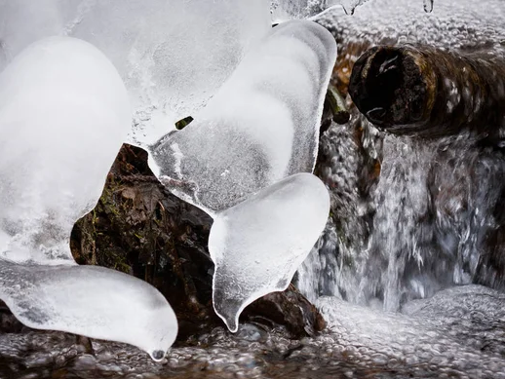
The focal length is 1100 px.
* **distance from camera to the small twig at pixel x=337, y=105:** 96.2 cm
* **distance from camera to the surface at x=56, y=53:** 57.0 cm
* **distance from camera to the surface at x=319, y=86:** 66.0 cm
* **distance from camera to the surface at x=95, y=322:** 56.4 cm
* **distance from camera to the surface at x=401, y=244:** 97.8 cm
